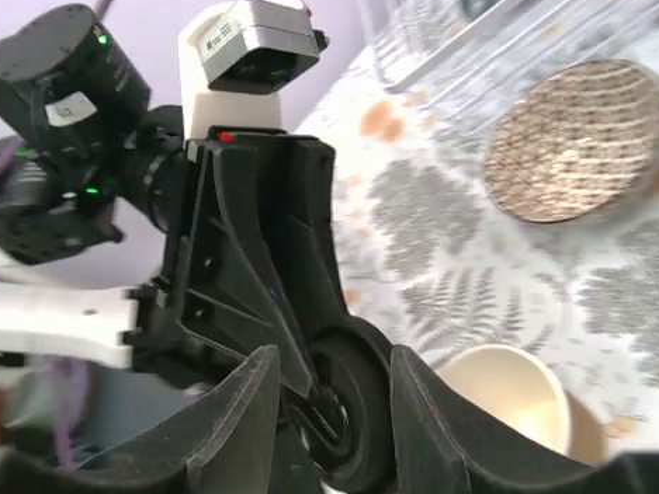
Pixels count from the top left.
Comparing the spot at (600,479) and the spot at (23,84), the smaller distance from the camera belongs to the spot at (600,479).
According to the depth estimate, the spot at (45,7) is 60.6 centimeters from the camera.
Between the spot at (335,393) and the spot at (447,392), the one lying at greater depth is the spot at (335,393).
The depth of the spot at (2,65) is 28.4 centimeters.
